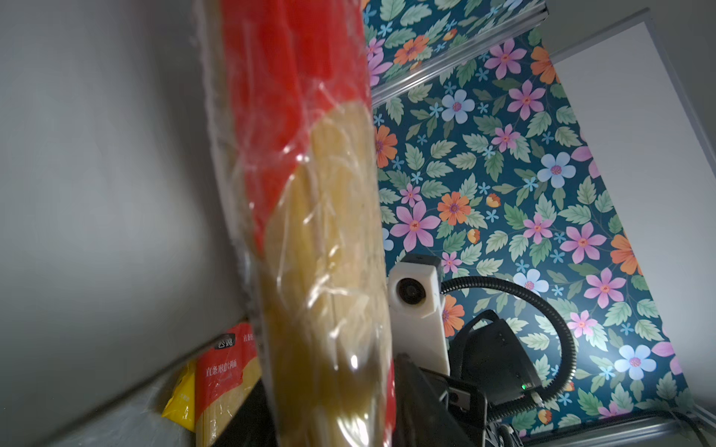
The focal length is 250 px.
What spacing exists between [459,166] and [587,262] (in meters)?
0.400

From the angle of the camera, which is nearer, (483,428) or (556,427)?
(483,428)

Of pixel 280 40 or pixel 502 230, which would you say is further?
pixel 502 230

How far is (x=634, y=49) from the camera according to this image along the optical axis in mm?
623

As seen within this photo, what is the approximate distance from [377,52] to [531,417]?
38.37 inches

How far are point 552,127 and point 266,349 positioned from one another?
0.867 m

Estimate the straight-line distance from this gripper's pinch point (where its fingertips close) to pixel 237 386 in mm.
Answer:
451

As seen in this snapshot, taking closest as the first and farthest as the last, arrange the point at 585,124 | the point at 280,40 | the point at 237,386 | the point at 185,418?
the point at 280,40
the point at 185,418
the point at 237,386
the point at 585,124

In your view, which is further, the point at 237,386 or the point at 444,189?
the point at 444,189

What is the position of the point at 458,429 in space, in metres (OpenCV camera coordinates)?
(0.029, 0.048, 0.063)

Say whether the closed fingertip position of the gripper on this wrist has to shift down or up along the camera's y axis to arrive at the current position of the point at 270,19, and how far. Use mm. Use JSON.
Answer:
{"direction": "up", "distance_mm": 90}

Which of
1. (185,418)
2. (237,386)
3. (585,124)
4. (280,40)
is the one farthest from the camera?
(585,124)

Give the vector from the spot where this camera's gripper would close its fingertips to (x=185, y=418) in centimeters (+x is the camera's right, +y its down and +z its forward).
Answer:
(-23.3, 21.6, 27.6)

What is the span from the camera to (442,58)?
667 millimetres

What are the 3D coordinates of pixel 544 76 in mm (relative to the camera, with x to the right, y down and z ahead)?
(530, -369, 655)

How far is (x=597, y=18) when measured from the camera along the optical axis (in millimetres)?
631

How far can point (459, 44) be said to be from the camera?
2.123 ft

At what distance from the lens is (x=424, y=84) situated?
71.0 centimetres

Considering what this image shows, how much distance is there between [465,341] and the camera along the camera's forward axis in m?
0.246

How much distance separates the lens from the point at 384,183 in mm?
742

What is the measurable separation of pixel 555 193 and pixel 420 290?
0.703 meters

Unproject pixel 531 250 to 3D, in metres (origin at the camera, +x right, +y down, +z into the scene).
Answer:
(0.507, 0.061, 0.673)

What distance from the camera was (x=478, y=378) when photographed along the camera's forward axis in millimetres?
227

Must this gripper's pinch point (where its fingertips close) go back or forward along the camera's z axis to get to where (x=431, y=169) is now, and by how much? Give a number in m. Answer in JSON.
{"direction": "forward", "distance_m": 0.621}

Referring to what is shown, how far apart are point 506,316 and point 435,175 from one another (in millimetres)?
418

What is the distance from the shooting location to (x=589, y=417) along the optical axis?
2.177ft

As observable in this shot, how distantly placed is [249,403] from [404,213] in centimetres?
70.0
